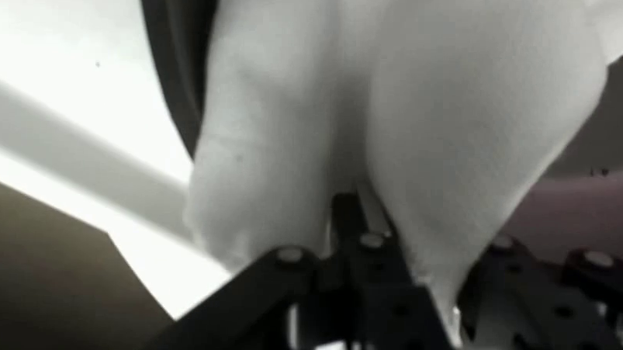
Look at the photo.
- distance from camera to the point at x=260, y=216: 148mm
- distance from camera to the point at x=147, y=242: 232mm
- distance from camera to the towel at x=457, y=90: 129mm
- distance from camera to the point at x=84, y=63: 193mm
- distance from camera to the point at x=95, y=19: 184mm
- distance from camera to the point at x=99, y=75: 197mm
